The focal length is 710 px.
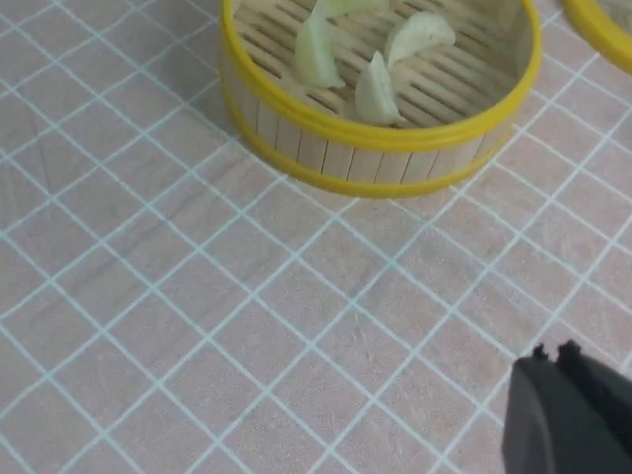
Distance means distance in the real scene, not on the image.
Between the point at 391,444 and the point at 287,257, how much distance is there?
135 mm

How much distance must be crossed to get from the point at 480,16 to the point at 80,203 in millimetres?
328

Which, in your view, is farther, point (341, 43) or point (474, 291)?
point (341, 43)

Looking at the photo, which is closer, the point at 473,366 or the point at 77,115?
the point at 473,366

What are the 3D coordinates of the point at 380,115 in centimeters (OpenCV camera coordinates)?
(4.3, -8.2, 48.1)

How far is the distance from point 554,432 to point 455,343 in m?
0.362

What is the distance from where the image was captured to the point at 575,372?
10.4 centimetres

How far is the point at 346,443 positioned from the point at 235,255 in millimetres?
139

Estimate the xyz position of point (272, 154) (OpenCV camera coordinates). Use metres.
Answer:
(-0.031, -0.058, 0.496)

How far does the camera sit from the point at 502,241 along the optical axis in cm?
48.8

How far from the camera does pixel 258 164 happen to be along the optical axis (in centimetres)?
50.4

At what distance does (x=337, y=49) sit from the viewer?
0.527 meters

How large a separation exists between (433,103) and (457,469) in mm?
243

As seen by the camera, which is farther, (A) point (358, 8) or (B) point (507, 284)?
(A) point (358, 8)

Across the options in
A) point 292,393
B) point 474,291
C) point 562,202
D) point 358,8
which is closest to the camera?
point 292,393

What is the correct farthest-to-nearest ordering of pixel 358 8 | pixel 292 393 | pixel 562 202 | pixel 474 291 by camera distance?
1. pixel 358 8
2. pixel 562 202
3. pixel 474 291
4. pixel 292 393

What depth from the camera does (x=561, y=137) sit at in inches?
21.37

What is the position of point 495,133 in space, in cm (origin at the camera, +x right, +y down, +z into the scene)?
(12.0, -6.9, 48.4)

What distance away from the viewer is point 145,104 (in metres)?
0.525

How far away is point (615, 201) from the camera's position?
20.28 inches

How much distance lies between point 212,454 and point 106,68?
1.014 feet

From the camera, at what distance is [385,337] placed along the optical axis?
1.450 feet

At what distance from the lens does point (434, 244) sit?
0.480 meters
